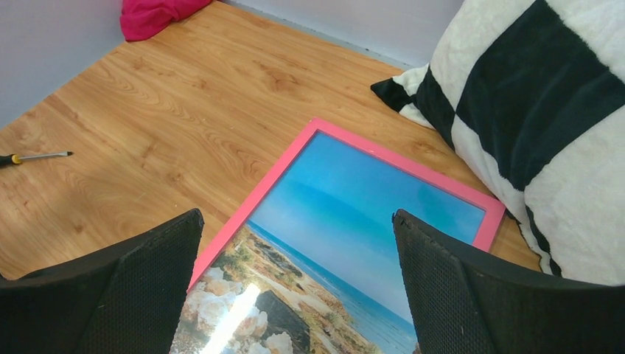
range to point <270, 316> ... 16in
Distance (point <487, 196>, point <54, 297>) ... 20in
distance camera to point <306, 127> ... 22in
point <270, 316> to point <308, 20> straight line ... 25in
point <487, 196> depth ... 18in
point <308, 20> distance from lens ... 29in
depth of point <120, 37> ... 32in
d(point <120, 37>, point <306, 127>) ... 24in
